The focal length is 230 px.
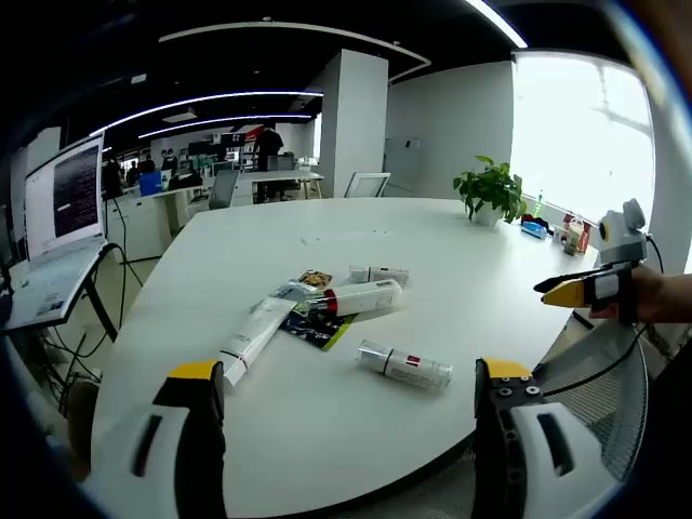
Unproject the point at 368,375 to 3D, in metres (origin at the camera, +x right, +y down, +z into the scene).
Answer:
(0.023, 0.147, 0.261)

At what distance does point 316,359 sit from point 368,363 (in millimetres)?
70

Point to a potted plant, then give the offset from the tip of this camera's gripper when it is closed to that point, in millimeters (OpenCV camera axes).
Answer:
(492, 190), offset (643, -357, 724)

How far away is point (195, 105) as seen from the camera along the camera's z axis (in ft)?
12.487

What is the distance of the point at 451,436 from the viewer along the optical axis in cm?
17.5

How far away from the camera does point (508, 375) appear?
2.93 inches

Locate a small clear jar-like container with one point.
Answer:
(378,276)

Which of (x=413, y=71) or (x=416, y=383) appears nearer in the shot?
(x=416, y=383)

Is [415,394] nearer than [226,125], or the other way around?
[415,394]

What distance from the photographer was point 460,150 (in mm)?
2498

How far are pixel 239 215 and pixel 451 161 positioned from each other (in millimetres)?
2801

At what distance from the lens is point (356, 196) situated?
142.6 centimetres

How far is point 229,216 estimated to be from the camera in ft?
2.834

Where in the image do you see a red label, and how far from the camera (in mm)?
(413,359), 250 mm

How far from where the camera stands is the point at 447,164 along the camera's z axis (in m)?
2.737

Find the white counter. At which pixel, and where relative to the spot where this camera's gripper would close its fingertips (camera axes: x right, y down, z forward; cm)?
(454, 270), offset (26.3, -2.1, 40.3)

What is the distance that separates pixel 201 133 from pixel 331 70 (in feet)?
15.560

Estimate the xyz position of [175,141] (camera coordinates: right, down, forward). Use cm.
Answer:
(-506.4, -342.5, 448.8)

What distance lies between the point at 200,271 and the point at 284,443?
44.0 centimetres

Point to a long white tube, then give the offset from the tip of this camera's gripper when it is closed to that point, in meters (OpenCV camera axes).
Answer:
[251,338], offset (-0.128, 0.055, 0.145)

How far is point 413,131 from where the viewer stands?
3.149m

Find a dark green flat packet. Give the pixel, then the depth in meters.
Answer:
[320, 331], 0.328 meters
